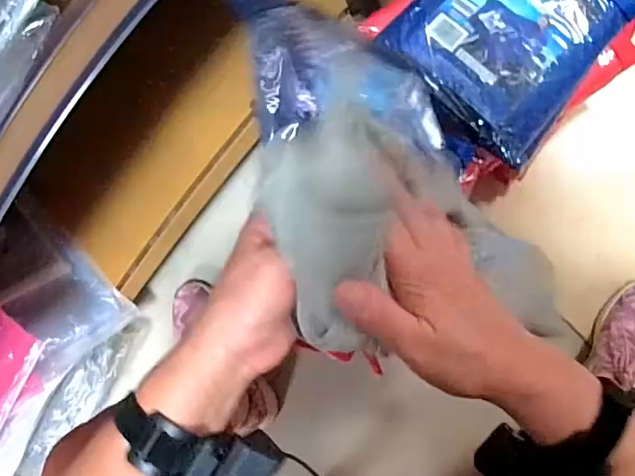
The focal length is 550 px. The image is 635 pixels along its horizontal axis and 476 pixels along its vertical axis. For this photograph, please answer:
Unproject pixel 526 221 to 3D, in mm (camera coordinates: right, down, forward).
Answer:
(313, -34, 788)

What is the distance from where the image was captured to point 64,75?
1.228 ft

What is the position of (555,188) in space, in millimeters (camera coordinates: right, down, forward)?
(360, -87, 784)

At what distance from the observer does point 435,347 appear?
0.919 ft

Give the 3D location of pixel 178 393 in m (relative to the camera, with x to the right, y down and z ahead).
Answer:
(-0.080, 0.087, 0.297)

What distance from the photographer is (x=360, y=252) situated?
270mm

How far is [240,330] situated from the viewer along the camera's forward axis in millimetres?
300

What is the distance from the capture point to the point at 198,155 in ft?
2.650

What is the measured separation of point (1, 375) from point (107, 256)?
0.865ft

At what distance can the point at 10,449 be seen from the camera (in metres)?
0.674

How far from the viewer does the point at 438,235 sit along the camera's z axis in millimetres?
331

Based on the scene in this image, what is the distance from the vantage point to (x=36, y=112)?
0.374 m

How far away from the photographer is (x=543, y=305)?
16.40 inches
